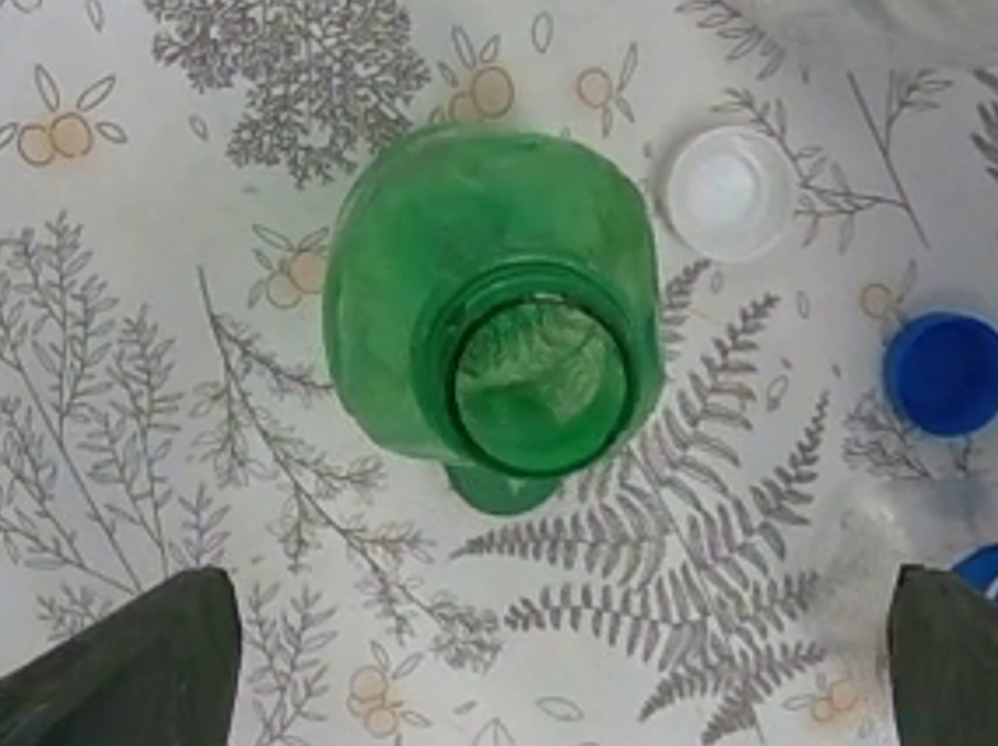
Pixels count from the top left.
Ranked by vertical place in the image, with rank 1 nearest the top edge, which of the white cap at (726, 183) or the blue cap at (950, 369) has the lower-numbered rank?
the white cap

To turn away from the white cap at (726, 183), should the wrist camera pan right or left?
left

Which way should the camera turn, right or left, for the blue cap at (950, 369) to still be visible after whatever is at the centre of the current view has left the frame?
right

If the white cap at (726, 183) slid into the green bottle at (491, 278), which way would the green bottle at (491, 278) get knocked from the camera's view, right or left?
left

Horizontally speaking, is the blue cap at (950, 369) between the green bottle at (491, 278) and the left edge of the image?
no

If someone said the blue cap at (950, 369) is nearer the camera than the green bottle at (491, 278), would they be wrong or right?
wrong

